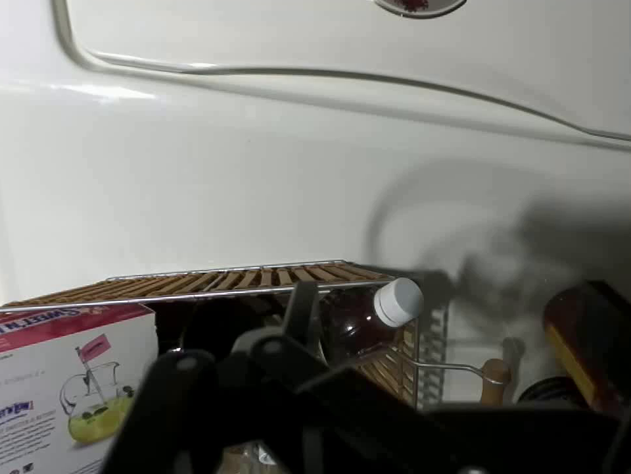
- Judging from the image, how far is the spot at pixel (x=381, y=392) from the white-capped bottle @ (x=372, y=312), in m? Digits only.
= 0.266
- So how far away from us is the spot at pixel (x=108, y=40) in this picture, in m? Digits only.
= 0.380
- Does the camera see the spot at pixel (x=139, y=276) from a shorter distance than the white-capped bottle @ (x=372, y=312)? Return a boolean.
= false
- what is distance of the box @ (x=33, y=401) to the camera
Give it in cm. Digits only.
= 33.9
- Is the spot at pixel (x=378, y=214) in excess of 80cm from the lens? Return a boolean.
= false
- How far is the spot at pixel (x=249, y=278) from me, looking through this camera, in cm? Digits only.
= 40.8
